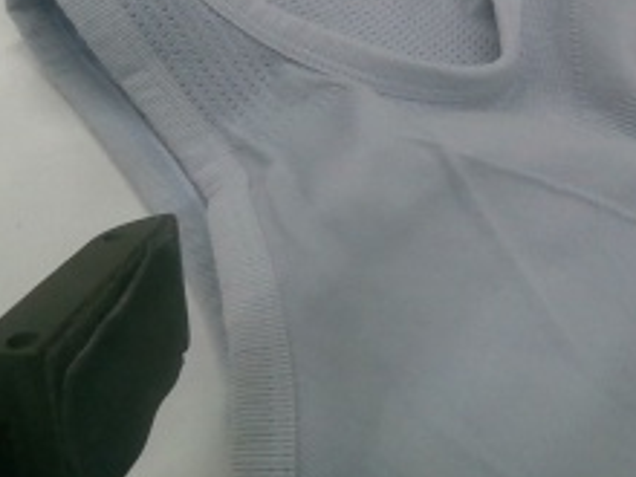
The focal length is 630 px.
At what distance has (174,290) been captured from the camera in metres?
0.096

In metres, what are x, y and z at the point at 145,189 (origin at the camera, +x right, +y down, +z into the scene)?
(-0.050, -0.015, 0.190)

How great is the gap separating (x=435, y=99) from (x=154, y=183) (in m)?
0.096

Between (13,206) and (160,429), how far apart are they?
7.5 centimetres

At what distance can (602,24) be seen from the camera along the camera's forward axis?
0.678 ft

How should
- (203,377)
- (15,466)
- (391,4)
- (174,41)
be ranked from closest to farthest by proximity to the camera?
(15,466)
(203,377)
(174,41)
(391,4)

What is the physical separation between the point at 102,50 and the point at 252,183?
2.30 inches

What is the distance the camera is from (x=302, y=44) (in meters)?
0.205

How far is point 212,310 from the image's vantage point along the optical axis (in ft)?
0.579

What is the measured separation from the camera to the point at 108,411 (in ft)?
0.251

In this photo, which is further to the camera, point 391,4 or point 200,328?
point 391,4

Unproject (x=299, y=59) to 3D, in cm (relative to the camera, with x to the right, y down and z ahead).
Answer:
(-0.6, -5.9, 20.5)

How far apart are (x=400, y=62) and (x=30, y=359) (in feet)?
0.558

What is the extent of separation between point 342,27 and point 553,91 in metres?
0.082

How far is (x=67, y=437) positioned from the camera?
69 millimetres

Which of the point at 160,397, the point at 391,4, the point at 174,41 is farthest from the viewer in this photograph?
the point at 391,4

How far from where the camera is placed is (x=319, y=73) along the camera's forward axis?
8.19 inches

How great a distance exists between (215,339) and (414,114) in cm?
9.5

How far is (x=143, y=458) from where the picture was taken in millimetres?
157

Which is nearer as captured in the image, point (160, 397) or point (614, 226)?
point (160, 397)

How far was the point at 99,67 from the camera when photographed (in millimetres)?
203

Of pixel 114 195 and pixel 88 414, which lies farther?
pixel 114 195

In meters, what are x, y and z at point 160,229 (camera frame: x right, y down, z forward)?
(-0.023, -0.001, 0.094)
